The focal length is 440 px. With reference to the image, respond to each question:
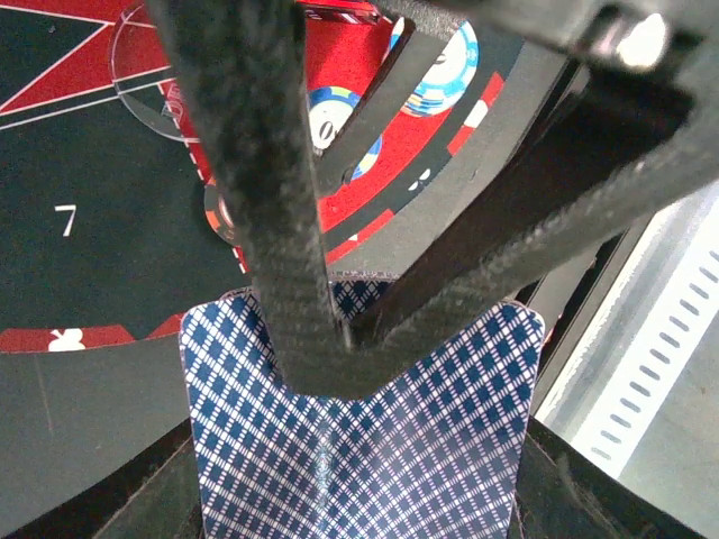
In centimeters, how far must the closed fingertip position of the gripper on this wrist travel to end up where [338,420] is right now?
1.8

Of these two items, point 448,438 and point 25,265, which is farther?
point 25,265

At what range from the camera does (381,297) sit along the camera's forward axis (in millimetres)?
70

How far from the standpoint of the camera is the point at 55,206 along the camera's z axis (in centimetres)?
18.6

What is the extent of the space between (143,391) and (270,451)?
0.154 m

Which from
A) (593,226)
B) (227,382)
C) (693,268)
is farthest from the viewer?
(693,268)

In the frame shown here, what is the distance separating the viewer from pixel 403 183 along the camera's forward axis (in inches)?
8.41

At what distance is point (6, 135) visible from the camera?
0.588 feet

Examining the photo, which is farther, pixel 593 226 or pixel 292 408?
pixel 292 408

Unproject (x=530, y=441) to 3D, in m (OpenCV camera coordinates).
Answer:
(0.028, 0.028, 0.071)

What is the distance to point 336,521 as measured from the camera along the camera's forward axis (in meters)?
0.086

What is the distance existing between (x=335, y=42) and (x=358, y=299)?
166mm

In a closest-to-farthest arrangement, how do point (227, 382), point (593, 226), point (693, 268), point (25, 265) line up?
point (593, 226), point (227, 382), point (25, 265), point (693, 268)

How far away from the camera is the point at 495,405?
0.076 metres

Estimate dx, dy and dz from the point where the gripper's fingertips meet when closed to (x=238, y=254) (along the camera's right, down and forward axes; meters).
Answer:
(-0.057, -0.041, 0.107)

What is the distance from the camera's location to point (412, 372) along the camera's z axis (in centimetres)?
7.8

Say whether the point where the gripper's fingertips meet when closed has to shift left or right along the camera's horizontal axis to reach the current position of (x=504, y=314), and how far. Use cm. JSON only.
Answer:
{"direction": "right", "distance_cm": 2.4}

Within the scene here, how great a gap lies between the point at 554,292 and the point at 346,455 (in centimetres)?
19.2

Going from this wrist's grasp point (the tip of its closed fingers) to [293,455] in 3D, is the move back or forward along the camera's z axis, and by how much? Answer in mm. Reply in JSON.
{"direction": "back", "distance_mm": 17}

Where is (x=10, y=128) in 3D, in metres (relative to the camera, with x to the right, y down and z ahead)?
(-0.144, -0.059, 0.179)

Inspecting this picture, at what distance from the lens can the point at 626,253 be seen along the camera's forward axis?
0.799 feet

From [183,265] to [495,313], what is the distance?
0.531 feet

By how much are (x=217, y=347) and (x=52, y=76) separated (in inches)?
7.00

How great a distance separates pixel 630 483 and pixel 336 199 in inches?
9.58

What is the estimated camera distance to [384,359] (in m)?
0.066

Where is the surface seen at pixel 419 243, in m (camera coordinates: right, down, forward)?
(0.029, -0.015, 0.221)

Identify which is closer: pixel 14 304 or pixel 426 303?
pixel 426 303
